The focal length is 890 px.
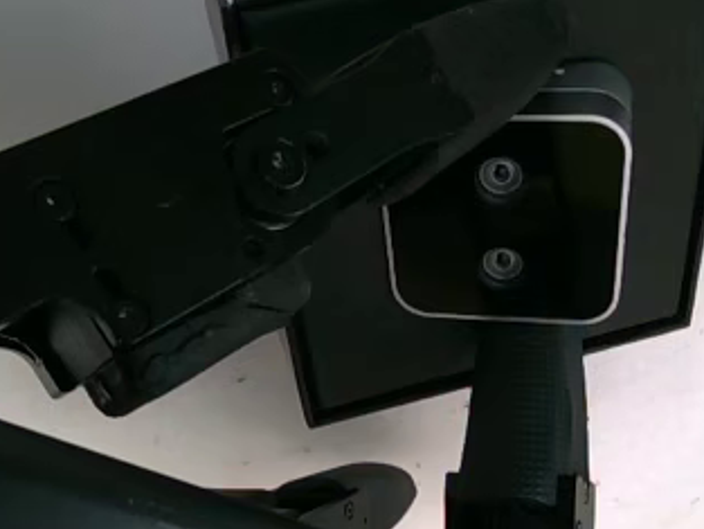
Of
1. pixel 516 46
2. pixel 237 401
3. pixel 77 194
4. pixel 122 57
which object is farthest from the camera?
pixel 237 401

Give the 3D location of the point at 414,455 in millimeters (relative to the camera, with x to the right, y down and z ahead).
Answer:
(18, 53, 243)

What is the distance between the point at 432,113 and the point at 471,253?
0.049 metres

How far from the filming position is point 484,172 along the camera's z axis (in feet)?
0.453

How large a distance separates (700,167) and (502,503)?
71 mm

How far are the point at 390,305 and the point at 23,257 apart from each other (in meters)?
0.089

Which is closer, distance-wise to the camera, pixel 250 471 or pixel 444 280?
pixel 444 280

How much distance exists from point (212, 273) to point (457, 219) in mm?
64

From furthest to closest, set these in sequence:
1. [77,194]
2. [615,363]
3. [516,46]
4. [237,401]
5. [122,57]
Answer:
[615,363]
[237,401]
[122,57]
[516,46]
[77,194]

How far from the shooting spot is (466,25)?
0.357ft

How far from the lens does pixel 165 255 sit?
0.087 m

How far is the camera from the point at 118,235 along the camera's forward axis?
8.5cm

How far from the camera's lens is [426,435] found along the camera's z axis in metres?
0.239

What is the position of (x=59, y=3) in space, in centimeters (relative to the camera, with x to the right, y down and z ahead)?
(-5.0, -4.4, 15.7)

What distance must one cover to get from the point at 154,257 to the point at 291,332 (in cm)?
7.6

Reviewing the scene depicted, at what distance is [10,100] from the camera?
164 millimetres

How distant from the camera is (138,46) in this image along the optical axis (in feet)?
0.539

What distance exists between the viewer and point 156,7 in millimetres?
161

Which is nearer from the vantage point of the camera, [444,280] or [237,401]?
[444,280]

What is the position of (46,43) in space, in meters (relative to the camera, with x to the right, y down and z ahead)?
(-0.053, -0.038, 0.160)

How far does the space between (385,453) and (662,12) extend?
5.49 inches

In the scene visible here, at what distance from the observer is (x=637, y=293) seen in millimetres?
173

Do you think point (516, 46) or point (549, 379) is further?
point (549, 379)
